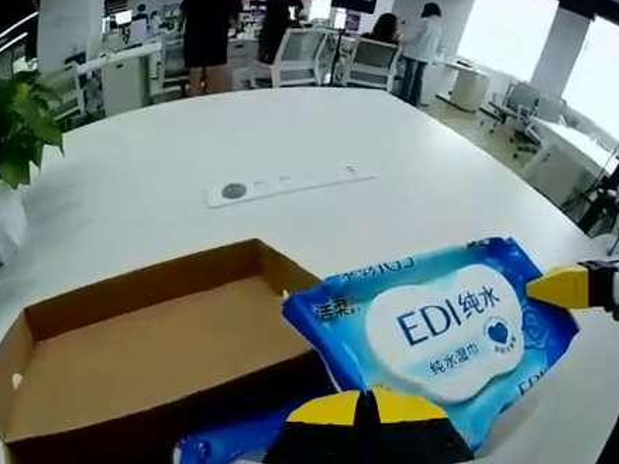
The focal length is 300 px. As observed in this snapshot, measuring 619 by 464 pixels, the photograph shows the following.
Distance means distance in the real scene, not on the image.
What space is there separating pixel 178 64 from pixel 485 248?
10.016 feet

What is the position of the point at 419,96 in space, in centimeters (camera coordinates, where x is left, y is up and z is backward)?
(-134.5, 180.6, -342.0)

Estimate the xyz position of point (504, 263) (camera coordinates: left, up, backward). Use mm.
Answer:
(-135, -20, -176)

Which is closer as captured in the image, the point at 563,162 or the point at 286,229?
the point at 286,229

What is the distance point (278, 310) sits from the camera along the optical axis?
0.770ft

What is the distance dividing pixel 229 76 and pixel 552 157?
10.080 feet

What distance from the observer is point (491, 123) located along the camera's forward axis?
3.74 m

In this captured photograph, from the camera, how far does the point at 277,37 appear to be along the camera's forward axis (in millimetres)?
2049

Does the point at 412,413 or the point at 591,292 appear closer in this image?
the point at 412,413

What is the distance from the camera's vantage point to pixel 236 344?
0.656 feet

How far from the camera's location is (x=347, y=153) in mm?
590

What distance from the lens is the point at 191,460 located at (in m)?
0.14

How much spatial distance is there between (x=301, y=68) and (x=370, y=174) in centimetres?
219.8

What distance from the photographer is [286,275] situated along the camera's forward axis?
0.24m

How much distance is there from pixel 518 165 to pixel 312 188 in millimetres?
3245

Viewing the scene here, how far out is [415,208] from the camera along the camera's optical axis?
1.533ft

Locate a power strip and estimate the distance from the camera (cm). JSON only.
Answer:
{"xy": [281, 185], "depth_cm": 48.0}

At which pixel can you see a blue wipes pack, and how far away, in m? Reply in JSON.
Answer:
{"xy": [450, 329], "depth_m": 0.139}

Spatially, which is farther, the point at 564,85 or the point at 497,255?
the point at 564,85

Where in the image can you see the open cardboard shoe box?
(119, 367)
